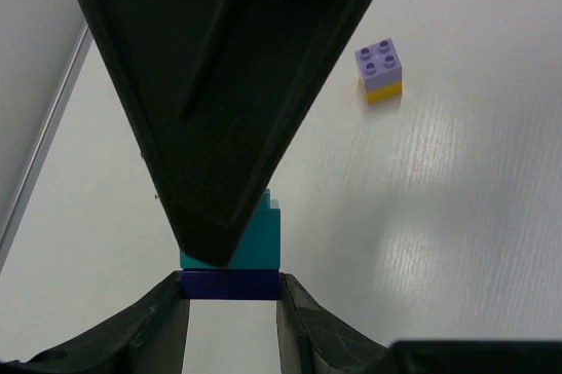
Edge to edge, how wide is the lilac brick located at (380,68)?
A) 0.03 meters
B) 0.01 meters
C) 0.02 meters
A) 0.03 meters

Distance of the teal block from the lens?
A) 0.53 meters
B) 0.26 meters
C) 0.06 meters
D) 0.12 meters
D) 0.12 meters

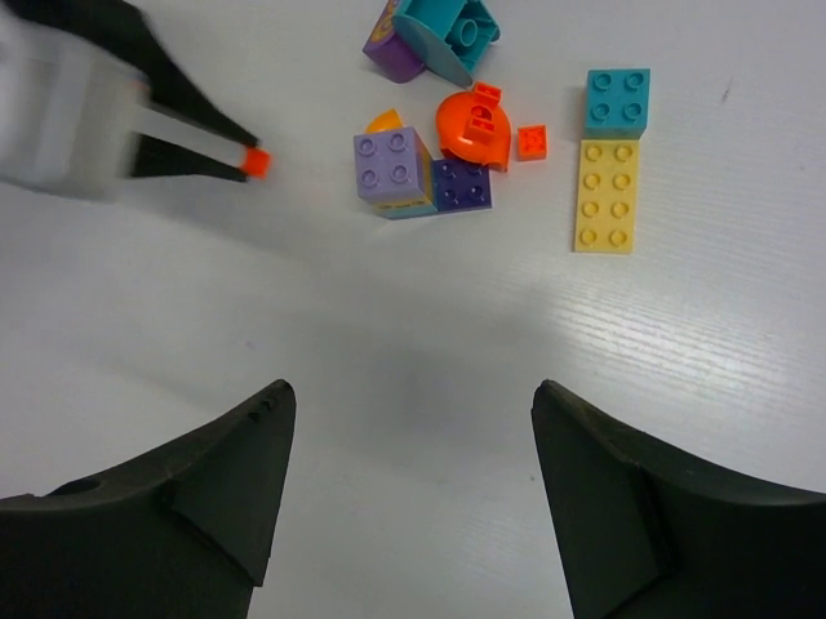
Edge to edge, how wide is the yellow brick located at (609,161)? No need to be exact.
0.03 meters

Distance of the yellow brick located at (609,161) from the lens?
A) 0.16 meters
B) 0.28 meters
B) 0.28 meters

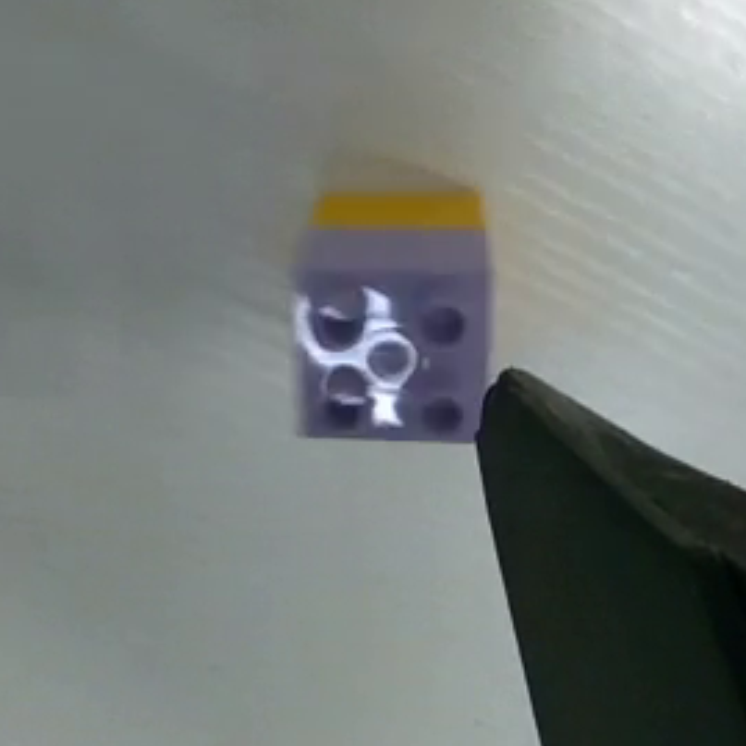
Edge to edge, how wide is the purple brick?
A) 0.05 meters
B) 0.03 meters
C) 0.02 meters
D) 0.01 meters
B) 0.03 meters

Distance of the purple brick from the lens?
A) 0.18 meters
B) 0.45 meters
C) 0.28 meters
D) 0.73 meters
A) 0.18 meters

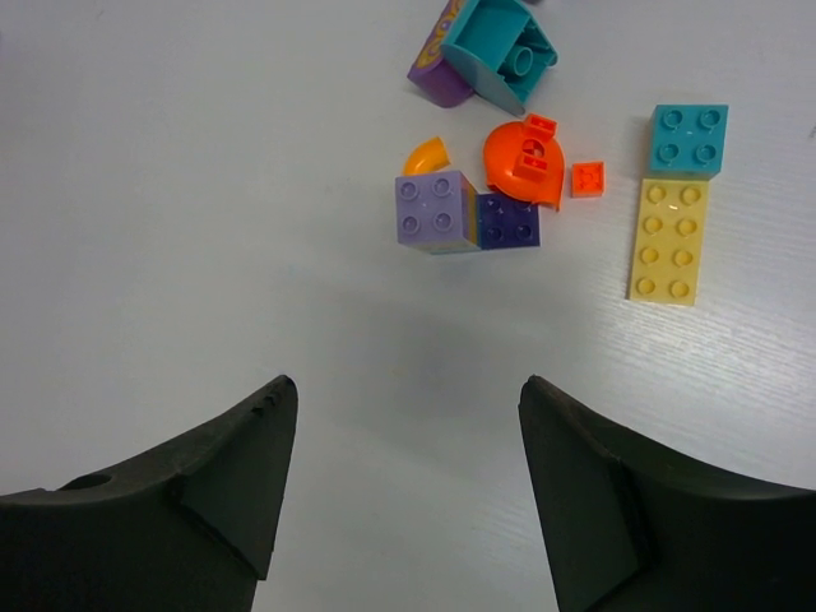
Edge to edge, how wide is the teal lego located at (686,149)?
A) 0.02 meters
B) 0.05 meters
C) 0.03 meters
C) 0.03 meters

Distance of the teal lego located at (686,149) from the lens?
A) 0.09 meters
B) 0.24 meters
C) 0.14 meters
B) 0.24 meters

